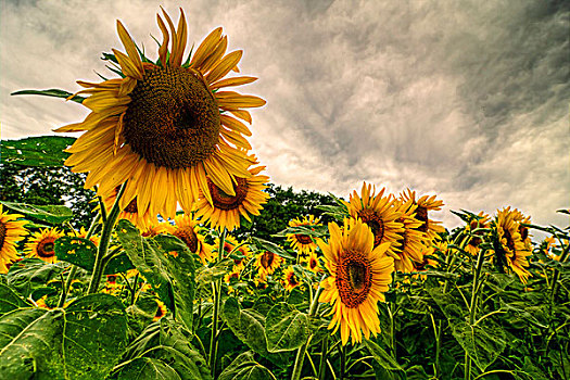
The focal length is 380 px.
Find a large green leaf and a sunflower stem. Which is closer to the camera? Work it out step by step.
Large green leaf: at (163, 267), depth ~ 44.5 cm
Sunflower stem: at (104, 241), depth ~ 50.0 cm
Compare the depths: 44.5 < 50.0
Closer: large green leaf
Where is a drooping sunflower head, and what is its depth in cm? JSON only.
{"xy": [166, 124], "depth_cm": 56.4}
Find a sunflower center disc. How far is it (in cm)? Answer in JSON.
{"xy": [172, 118], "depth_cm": 56.2}
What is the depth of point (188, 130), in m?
0.580
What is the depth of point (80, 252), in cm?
49.8
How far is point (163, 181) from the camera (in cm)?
60.9
